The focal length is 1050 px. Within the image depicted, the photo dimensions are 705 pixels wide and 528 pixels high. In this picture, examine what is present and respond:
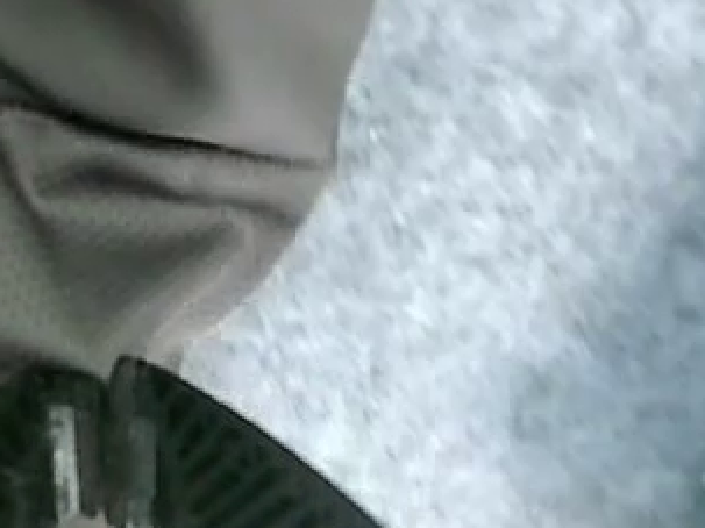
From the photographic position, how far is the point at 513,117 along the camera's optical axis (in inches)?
5.81

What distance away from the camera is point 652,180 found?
0.156 metres

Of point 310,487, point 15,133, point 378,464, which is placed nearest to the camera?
point 310,487

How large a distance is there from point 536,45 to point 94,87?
0.059 metres

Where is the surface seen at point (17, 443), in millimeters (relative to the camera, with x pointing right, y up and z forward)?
(-34, -19, 107)

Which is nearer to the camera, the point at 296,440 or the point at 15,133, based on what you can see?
the point at 15,133

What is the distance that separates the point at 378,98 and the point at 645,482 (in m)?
0.080

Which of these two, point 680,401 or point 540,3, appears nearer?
point 540,3

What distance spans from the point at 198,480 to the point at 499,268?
6.7cm

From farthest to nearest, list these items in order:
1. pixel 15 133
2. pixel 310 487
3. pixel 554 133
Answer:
pixel 554 133 > pixel 15 133 > pixel 310 487

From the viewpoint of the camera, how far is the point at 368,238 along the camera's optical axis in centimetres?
15.3

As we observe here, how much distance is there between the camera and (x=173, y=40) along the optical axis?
0.395 ft

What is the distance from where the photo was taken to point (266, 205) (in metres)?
0.137

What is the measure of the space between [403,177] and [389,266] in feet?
0.046

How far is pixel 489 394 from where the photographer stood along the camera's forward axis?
16.9 centimetres

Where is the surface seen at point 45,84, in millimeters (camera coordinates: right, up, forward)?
(-37, 22, 125)

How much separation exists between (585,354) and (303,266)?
0.046 m

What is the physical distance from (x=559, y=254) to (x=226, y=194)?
0.173 feet

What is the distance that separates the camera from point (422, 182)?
15.0 cm

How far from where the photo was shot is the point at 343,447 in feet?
0.555

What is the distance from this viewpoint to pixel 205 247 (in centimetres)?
13.3

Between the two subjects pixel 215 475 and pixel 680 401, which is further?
pixel 680 401

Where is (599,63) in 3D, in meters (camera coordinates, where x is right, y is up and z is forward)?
(0.033, 0.027, 0.146)
